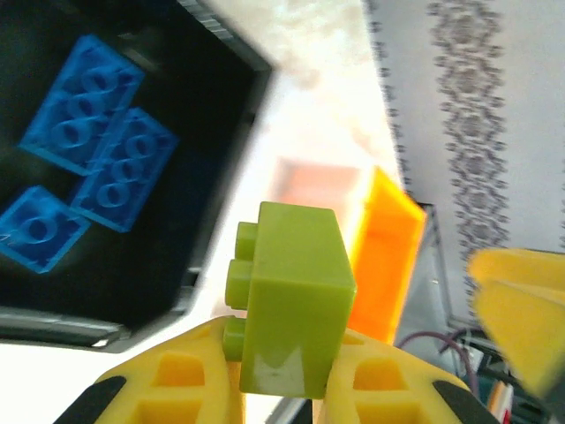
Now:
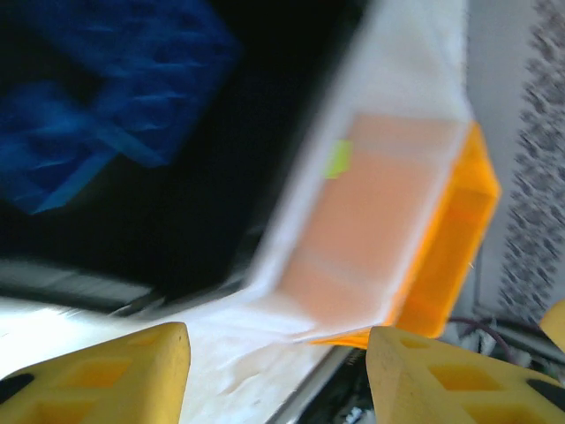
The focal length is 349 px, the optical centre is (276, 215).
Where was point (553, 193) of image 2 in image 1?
[486, 208]
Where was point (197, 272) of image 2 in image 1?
[154, 306]
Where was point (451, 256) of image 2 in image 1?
[392, 274]
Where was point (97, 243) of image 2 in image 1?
[80, 294]
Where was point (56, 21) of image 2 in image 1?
[43, 146]
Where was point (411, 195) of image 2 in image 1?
hidden
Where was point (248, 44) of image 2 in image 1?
[183, 136]
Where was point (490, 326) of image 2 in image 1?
[465, 338]
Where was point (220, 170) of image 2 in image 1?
[167, 229]
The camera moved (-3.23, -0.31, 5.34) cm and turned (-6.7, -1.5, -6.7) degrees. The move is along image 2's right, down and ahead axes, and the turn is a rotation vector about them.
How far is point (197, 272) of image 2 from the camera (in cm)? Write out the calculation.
Match in image 1: (154, 306)
Lens distortion: small
Corrected for the turn = (154, 306) rotated by (6.7, 1.5, 6.7) degrees = (159, 249)
Shift in x = 159 − 197 = -38 px
Pixels from centre = 159 − 276 = -117 px
Depth = (focal length × move right − pixels from centre × move ahead) / shift = (349 × (-3.23) − (-117) × 5.34) / (-38) = (-1127.27 − (-624.78)) / (-38) = -502.49 / (-38) = 13.2 cm
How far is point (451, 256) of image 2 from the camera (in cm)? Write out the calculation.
Match in image 1: (392, 274)
Lens distortion: small
Corrected for the turn = (392, 274) rotated by (6.7, 1.5, 6.7) degrees = (395, 247)
Shift in x = 395 − 451 = -56 px
Pixels from centre = 395 − 276 = 119 px
Depth = (focal length × move right − pixels from centre × move ahead) / shift = (349 × (-3.23) − 119 × 5.34) / (-56) = (-1127.27 − 635.46) / (-56) = -1762.73 / (-56) = 31.5 cm
